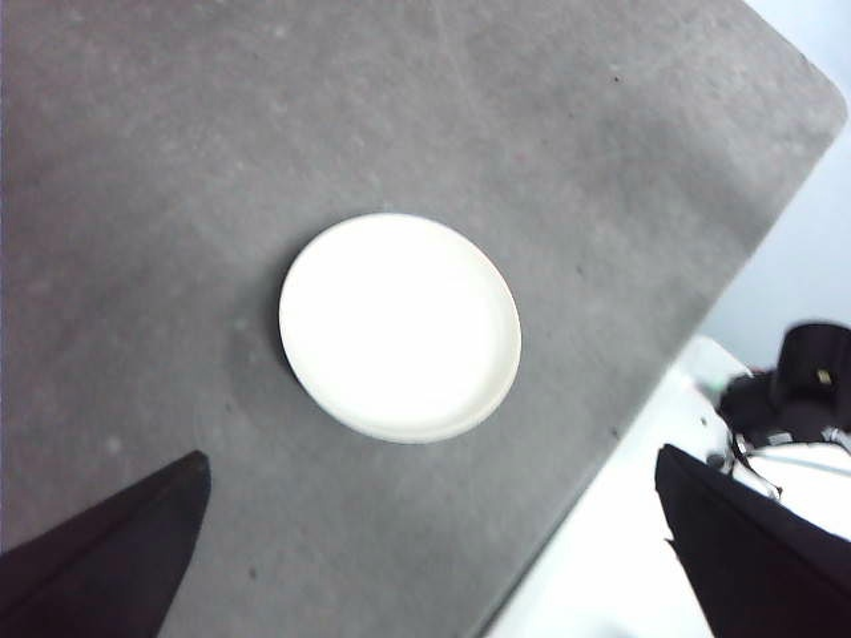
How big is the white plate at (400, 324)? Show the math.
Actual size ≈ 20.3 cm
Edges: (281, 328), (519, 328)
Size in pixels = 519 − 281 = 238 px
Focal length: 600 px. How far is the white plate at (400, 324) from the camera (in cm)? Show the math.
Distance from the camera = focal length × actual size / size in pixels = 600 × 20.3 / 238 = 51.2 cm
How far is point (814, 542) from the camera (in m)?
0.083
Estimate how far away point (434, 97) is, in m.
0.623
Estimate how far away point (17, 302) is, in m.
0.452
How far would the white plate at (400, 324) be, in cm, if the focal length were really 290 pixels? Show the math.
Distance from the camera = focal length × actual size / size in pixels = 290 × 20.3 / 238 = 24.7 cm
